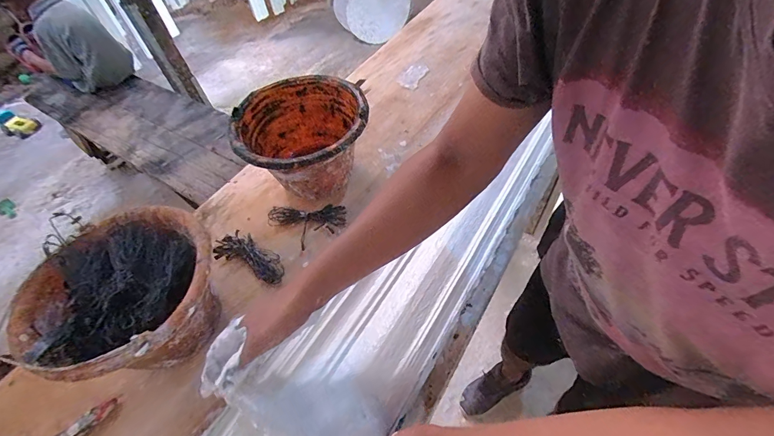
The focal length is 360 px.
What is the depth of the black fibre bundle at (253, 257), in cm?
67.6
